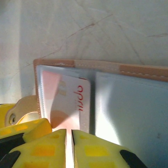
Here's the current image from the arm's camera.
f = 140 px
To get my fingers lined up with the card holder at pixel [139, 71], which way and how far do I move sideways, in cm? Right: 3.8 centimeters.
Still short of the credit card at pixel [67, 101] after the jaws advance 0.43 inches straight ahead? Yes.
